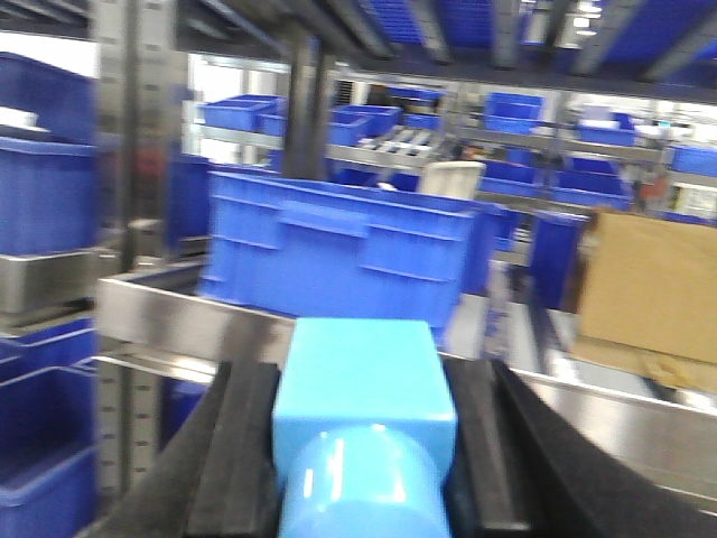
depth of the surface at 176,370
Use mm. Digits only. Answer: 721
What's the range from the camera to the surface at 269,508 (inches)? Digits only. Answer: 3.2
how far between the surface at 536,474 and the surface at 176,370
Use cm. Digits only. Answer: 69.7
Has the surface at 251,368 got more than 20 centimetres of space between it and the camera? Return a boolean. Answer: False
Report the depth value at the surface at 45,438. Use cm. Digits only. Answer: 119.0
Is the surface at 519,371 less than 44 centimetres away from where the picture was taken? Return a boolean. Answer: False
